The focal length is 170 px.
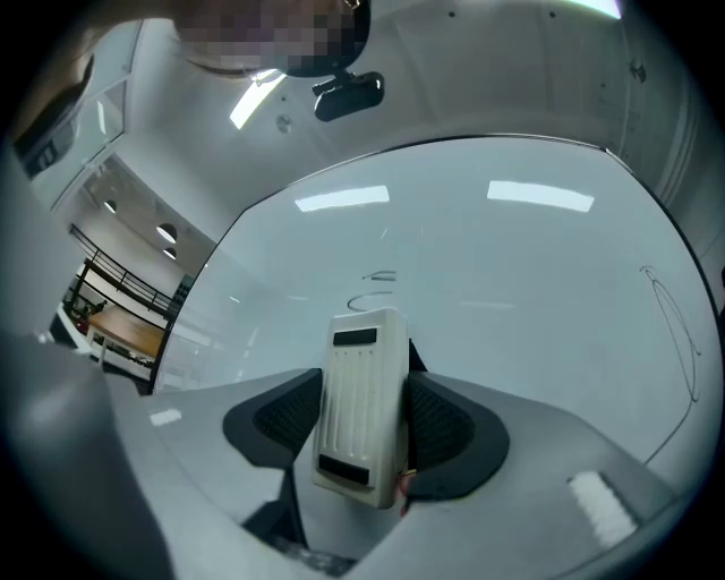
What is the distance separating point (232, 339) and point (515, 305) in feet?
1.107

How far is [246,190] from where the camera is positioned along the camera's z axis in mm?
1917

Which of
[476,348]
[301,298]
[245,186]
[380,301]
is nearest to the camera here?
[476,348]

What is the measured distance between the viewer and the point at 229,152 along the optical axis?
4.644ft

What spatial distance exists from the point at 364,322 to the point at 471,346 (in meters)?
0.076

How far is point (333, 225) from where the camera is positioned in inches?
9.87

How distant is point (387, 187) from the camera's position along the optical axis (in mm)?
251

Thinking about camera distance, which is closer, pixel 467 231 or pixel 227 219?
pixel 467 231

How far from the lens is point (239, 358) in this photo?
0.188 meters

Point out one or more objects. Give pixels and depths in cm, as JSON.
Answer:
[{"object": "eraser", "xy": [360, 402], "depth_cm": 8.2}]

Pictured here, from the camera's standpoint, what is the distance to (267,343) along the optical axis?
0.593 feet

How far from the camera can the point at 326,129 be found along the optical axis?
175.1cm

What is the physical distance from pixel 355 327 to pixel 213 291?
0.438 metres

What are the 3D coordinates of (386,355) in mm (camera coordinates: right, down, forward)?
(12, 38, 91)

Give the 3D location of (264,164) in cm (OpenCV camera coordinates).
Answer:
(-126.4, -154.8, 170.3)

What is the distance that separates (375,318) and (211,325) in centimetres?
35.6

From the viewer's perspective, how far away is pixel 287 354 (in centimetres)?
16.2

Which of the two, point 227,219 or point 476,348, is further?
point 227,219
